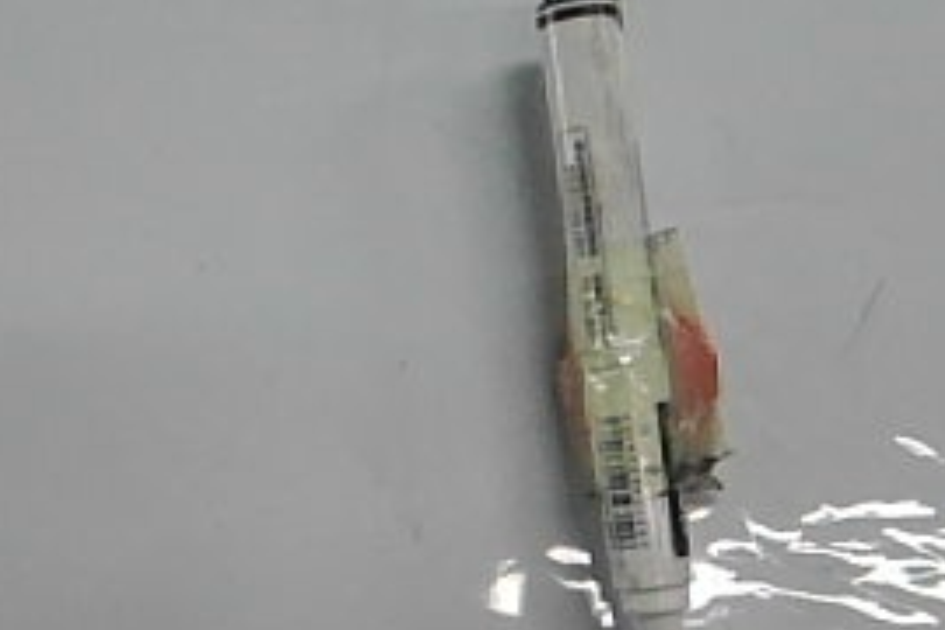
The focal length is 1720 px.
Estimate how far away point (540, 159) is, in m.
0.34
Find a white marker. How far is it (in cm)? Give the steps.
Pixel: (582, 22)
Endpoints: (575, 357), (662, 346)
Size in the image = √((662 - 575)² + (357 - 346)²) = 88 px
Actual size ≈ 1.6 cm
Distance from the camera = focal length × actual size / size in the image = 1720 × 1.6 / 88 = 31.3 cm
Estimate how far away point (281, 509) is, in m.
0.33
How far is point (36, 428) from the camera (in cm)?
33.4
